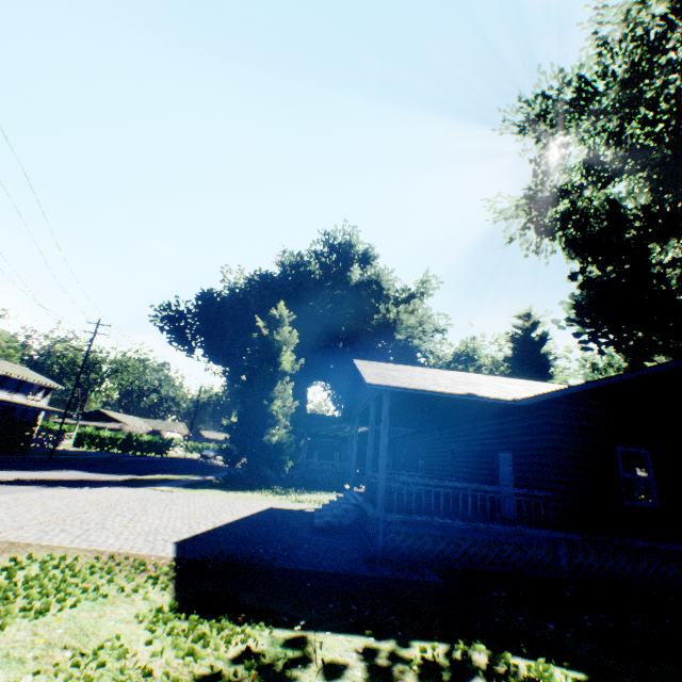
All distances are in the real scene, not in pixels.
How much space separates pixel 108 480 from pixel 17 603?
1645 centimetres

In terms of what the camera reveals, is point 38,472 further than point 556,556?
Yes

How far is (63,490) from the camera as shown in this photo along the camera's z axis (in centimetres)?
1362

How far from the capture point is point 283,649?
172 inches

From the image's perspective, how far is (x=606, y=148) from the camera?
16734 mm

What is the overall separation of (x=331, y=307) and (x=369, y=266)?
14.1 m

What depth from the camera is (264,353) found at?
26734mm

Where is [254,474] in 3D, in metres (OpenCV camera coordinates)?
(-6.16, 9.48, 24.17)

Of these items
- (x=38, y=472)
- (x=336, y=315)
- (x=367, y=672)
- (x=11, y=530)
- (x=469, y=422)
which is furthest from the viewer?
(x=336, y=315)

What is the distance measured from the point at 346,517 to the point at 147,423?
7913cm

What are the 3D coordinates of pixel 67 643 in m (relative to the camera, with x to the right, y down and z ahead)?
(-3.28, 3.62, 4.09)

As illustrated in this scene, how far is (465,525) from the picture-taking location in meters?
9.12

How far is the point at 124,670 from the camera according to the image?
3.74 m

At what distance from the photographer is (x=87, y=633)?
14.2ft

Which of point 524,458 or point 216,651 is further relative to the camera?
point 524,458

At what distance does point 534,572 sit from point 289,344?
21159 millimetres

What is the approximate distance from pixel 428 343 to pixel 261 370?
27976 mm

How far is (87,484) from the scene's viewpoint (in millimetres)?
16109

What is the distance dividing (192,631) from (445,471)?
15.4m

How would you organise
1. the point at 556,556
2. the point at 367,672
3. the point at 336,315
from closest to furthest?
the point at 367,672, the point at 556,556, the point at 336,315

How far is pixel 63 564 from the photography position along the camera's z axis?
20.3ft

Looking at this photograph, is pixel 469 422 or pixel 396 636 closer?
pixel 396 636

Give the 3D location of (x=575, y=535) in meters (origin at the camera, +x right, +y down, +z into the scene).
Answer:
(6.38, 5.28, 9.26)
